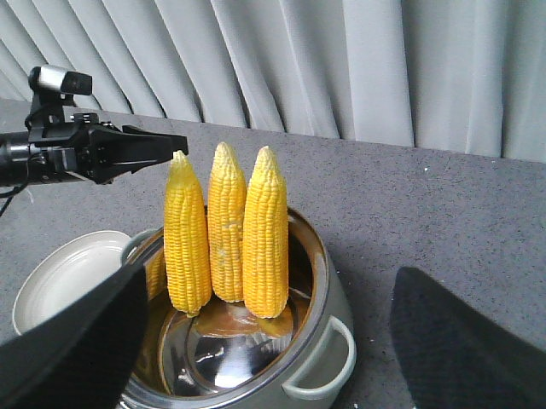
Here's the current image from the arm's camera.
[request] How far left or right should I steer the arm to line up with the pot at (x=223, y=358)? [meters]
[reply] Left by 0.051 m
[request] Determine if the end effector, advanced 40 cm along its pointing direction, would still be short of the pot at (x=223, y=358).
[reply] Nope
